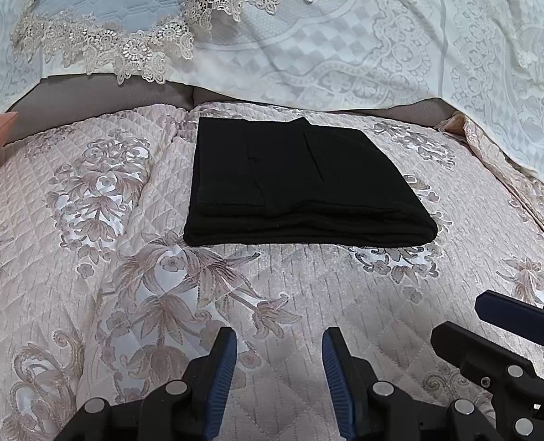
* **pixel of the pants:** x=305, y=185
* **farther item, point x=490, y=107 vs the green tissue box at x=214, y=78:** Not in the image.
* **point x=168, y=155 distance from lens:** 35.1 centimetres.
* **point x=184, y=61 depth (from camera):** 44.3 centimetres.
